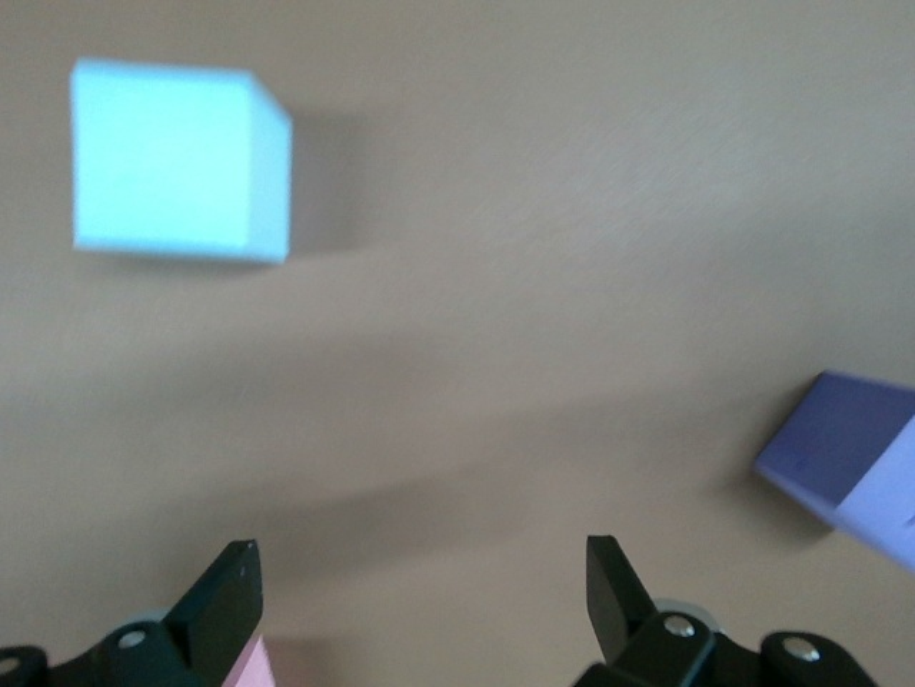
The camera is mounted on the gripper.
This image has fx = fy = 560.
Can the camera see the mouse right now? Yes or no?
no
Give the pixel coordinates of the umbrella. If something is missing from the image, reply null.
null
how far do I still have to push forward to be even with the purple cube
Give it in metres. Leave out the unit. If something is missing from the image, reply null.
0.061
